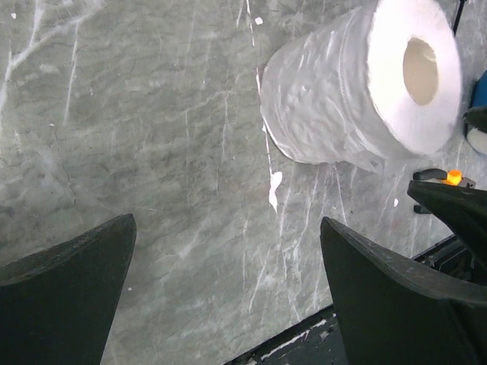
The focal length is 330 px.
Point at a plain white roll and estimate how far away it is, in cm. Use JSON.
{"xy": [362, 81], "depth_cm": 17.9}
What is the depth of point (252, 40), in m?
0.254
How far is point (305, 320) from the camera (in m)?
0.294
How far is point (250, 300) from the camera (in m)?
0.258
